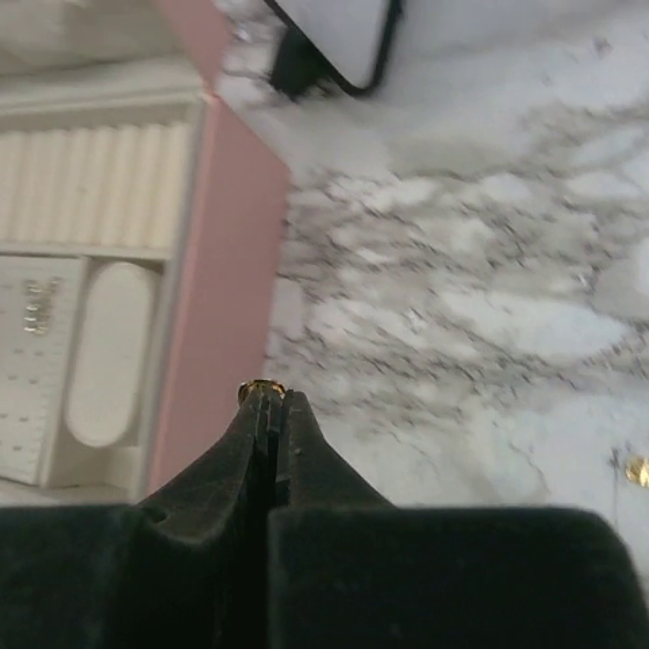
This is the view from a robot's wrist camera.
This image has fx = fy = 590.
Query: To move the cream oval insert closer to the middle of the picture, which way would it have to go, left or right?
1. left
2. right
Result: 2.
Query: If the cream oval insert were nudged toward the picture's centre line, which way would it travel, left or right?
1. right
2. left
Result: 1.
